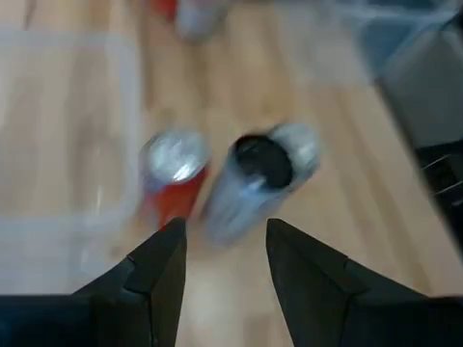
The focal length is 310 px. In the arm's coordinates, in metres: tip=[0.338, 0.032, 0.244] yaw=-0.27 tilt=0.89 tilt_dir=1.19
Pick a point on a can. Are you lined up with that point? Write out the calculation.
Can: at (176, 150)
Where the gripper would land, going straight down: (176, 315)
Gap right in the picture ≈ -0.014 m
Gap up in the picture ≈ 0.119 m
Picture right, in the arm's axes = (cos(yaw), sin(yaw)) = (cos(-0.27), sin(-0.27)) = (0.964, -0.267)
Picture up, in the arm's axes = (-sin(yaw), cos(yaw)) = (0.267, 0.964)
Move = gap right * picture right + gap up * picture up = -0.014 * (0.964, -0.267) + 0.119 * (0.267, 0.964) = (0.018, 0.118) m
Target = tip + move = (0.338, 0.032) + (0.018, 0.118) = (0.356, 0.150) m
Distance to move = sqrt(0.018^2 + 0.118^2) = 0.119 m
Lined up (within 0.02 m)? 0.119 >= 0.02, so no
